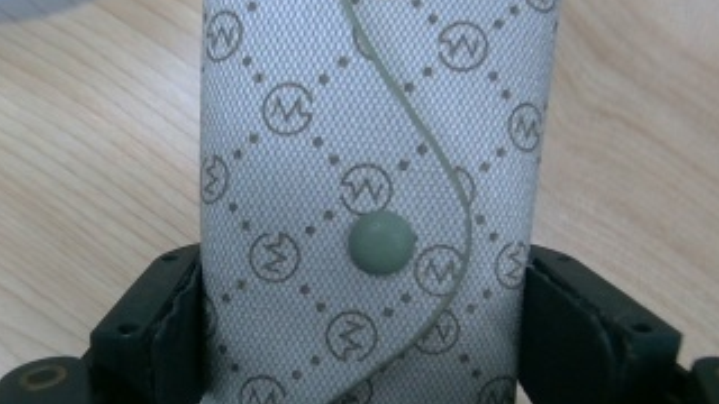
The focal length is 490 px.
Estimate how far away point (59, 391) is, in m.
0.06
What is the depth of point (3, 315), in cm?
16.0
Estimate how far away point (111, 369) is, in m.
0.07
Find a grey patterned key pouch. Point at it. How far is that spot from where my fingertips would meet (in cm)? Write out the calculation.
Where the fingertips would meet: pixel (356, 272), depth ≈ 11.2 cm
Grey patterned key pouch: pixel (376, 72), depth ≈ 7.5 cm
Forward = object depth − fingertip depth = 7.5 − 11.2 = -3.7 cm
Right of the fingertips ≈ 0.0 cm
Down from the fingertips ≈ -3.3 cm
Straight-line distance = √(forward² + right² + down²) = √((-3.7)² + 0.0² + (-3.3)²) = 5.0 cm
